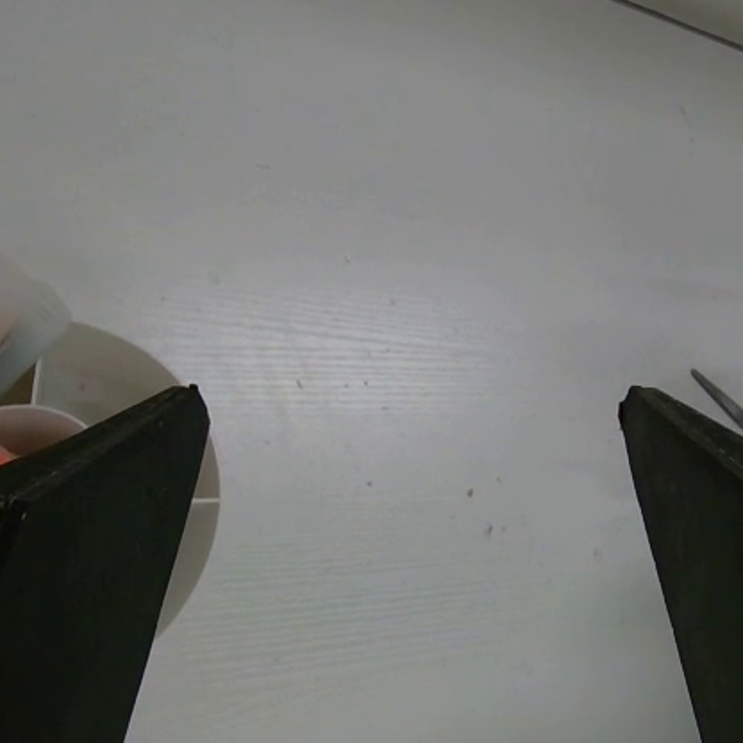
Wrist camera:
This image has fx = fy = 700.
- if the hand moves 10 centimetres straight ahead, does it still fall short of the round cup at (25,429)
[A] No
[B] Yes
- A
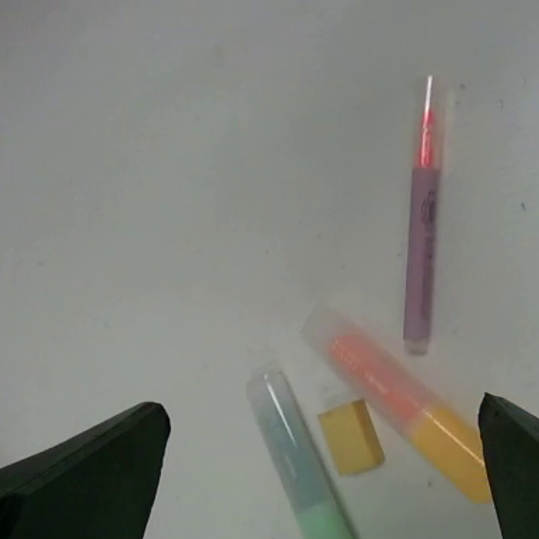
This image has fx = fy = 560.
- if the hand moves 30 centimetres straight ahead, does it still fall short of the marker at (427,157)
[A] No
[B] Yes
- A
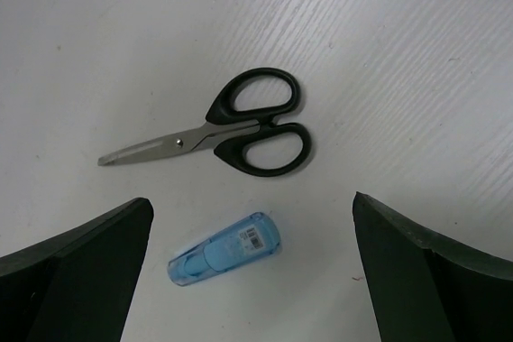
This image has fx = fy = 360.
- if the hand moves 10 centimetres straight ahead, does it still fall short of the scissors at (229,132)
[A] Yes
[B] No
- B
